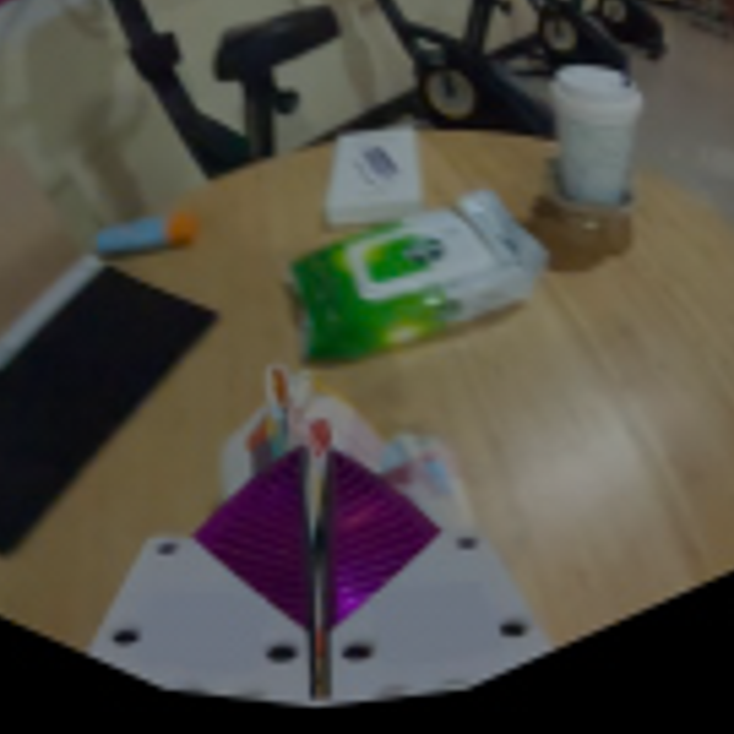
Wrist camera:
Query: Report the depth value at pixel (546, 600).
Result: I'd say 10.0 inches.
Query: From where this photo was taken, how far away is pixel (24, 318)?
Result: It's about 18.5 inches away.
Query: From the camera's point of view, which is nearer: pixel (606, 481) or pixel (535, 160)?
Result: Pixel (606, 481).
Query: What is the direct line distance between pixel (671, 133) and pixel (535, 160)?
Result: Around 93.9 inches.
